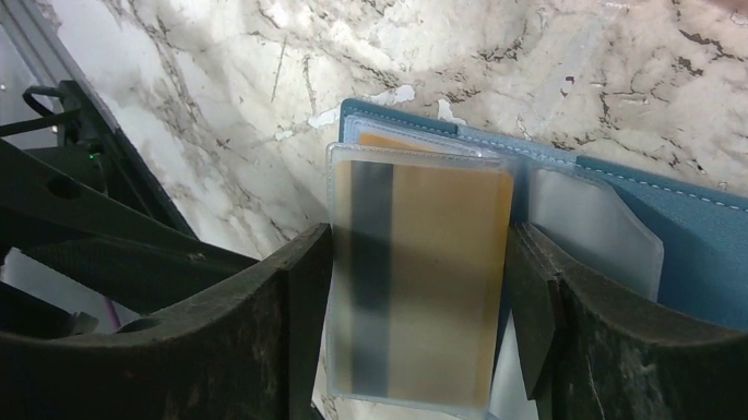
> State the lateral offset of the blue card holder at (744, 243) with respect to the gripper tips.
0.079 m to the right.
